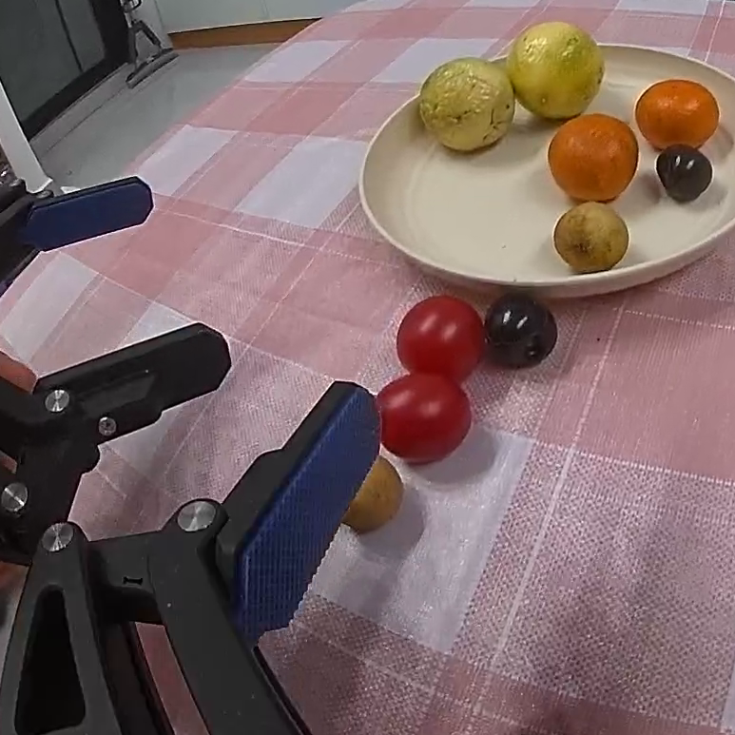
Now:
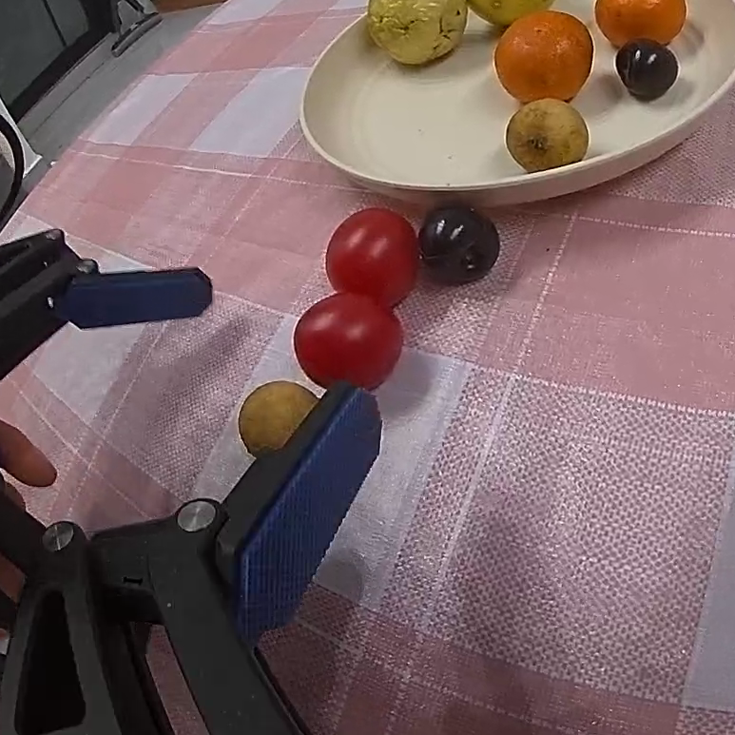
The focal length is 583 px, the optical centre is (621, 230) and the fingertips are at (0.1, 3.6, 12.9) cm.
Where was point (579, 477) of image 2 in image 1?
[632, 539]
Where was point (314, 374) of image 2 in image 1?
[392, 446]
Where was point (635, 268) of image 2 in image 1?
[676, 358]
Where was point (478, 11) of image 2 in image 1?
[524, 104]
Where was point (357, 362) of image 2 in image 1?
[432, 436]
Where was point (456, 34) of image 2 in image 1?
[505, 125]
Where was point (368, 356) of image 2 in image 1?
[441, 431]
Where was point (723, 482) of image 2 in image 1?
out of view
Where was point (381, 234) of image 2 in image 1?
[451, 320]
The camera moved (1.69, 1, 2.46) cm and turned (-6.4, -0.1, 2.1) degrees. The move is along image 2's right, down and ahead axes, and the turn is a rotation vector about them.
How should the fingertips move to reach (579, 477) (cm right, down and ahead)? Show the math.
Same point in image 1: (632, 539)
Lens distortion: too large to triangulate
Depth by eye ≈ 13.6 cm
Right of the camera ≈ -1.0 cm
Down from the camera ≈ 6.2 cm
From the fingertips = (right, down, depth) − fingertips = (-1.0, 6.2, 13.6) − (0.1, 3.6, 12.9) = (-1.1, 2.6, 0.7) cm
Would the fingertips close on that exact spot? no
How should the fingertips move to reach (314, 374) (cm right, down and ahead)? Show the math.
Same point in image 1: (392, 446)
Lens distortion: too large to triangulate
Depth by eye ≈ 13.9 cm
Right of the camera ≈ -8.3 cm
Down from the camera ≈ 3.9 cm
From the fingertips = (right, down, depth) − fingertips = (-8.3, 3.9, 13.9) − (0.1, 3.6, 12.9) = (-8.4, 0.3, 1.0) cm
Would the fingertips close on that exact spot? no
